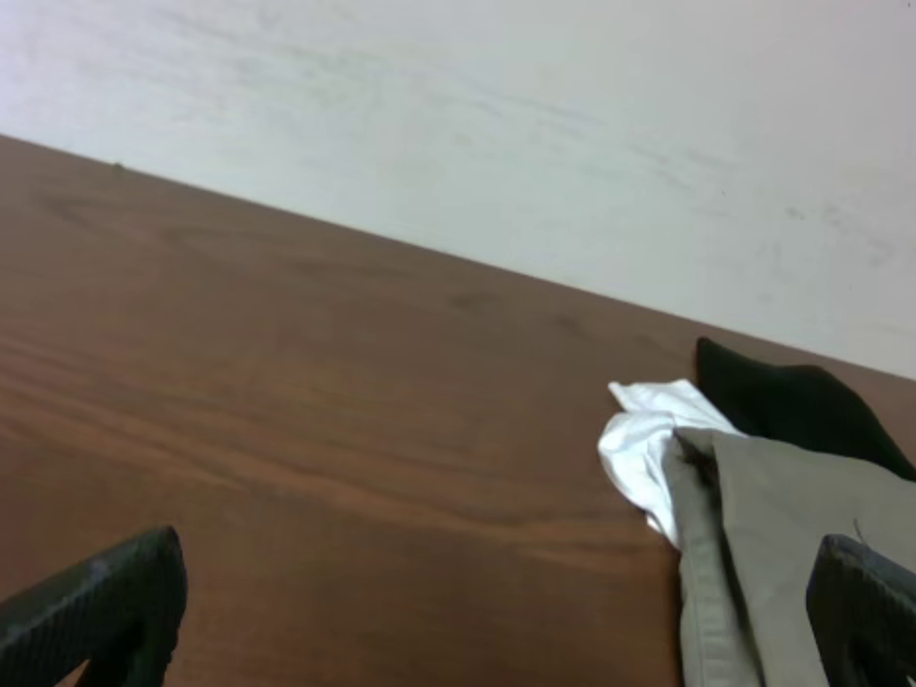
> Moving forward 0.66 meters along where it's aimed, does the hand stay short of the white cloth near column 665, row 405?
No.
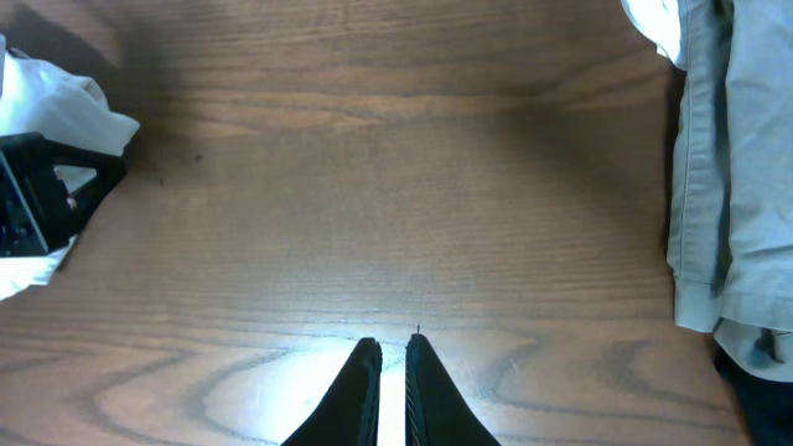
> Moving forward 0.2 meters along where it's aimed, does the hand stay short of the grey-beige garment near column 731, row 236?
No.
